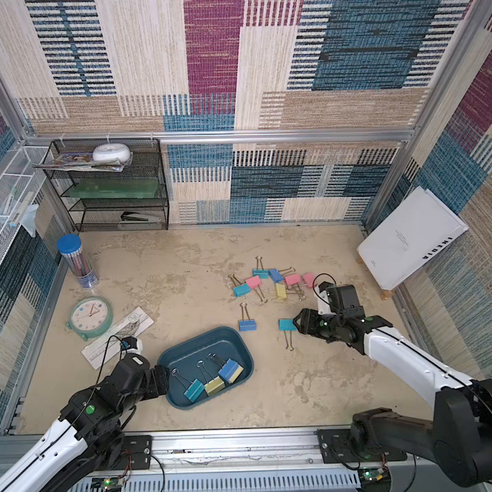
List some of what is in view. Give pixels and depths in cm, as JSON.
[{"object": "teal binder clip", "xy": [197, 386], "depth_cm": 82.7}, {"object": "blue binder clip", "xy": [231, 371], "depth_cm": 82.8}, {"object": "white item in basket", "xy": [28, 220], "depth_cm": 79.1}, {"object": "black stapler on shelf", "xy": [126, 215], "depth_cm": 112.3}, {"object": "white round tape dispenser", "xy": [108, 152], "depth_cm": 91.2}, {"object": "black wire shelf rack", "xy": [110, 183], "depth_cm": 108.5}]
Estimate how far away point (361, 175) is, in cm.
110.8
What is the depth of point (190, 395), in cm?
81.1
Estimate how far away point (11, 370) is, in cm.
88.4
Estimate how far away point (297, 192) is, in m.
1.167
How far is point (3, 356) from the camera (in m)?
0.854
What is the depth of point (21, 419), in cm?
80.5
